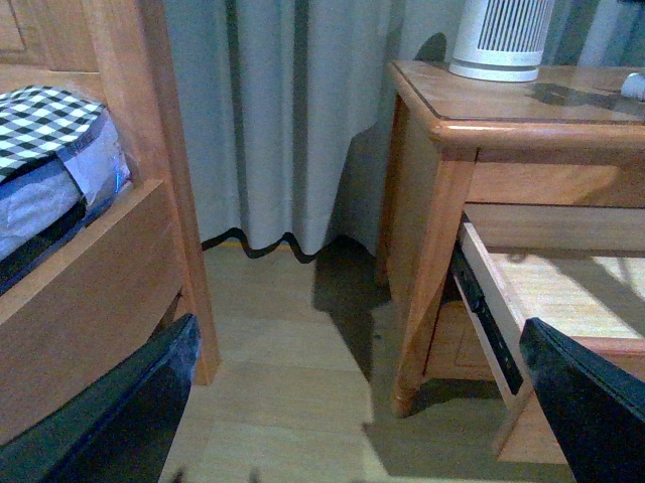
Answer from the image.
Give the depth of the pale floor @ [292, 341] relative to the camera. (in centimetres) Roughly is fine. Around 79 centimetres.
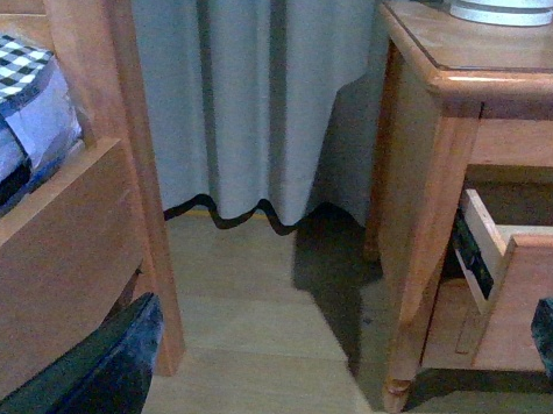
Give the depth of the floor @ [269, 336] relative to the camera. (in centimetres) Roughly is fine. Around 77 centimetres.
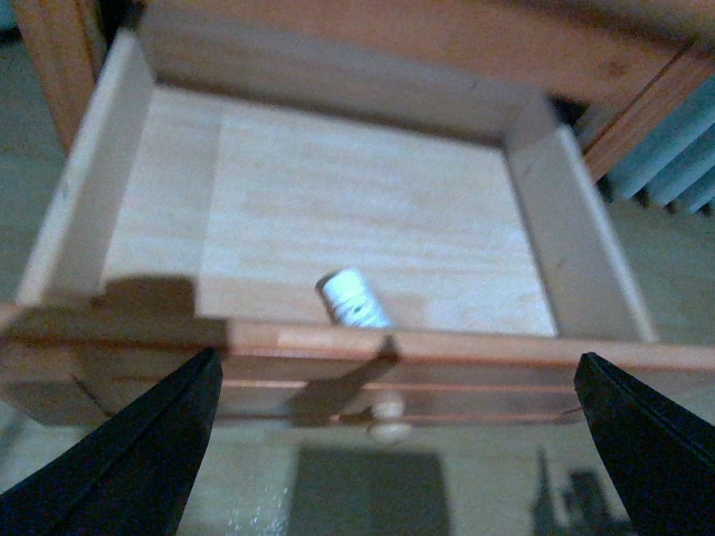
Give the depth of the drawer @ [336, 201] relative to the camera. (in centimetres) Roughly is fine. Around 40 centimetres.
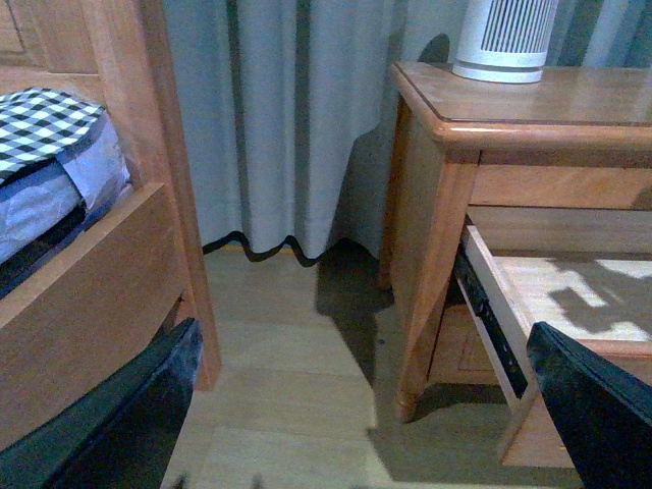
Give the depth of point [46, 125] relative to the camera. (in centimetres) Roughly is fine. Around 37 centimetres.
